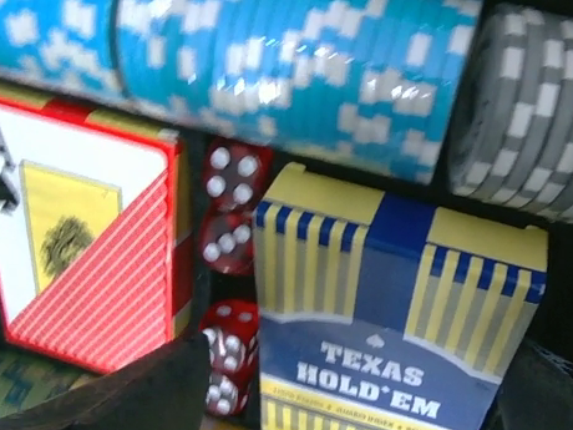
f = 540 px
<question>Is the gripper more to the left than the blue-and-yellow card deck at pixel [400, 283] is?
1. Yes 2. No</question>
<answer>1. Yes</answer>
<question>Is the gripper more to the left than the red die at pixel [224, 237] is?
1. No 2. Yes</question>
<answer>1. No</answer>
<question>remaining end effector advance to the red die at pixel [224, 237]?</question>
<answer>0.023m.</answer>
